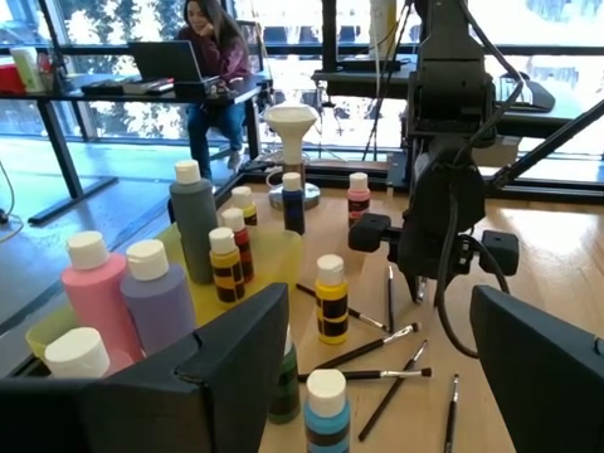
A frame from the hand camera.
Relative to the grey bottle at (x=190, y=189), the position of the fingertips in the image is lower.
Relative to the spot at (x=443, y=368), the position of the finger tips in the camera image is higher.
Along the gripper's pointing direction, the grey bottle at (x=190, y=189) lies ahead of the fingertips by 37.6cm.
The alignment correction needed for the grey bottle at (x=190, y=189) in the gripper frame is 19.1cm left and 6.4cm down.
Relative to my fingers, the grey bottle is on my left.
